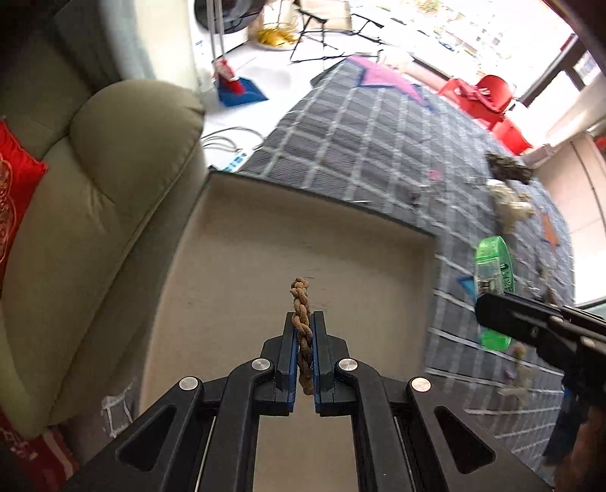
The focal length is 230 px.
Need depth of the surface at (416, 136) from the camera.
11.0 inches

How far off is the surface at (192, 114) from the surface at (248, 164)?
8.8 inches

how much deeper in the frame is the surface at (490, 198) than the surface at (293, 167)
1.8 inches

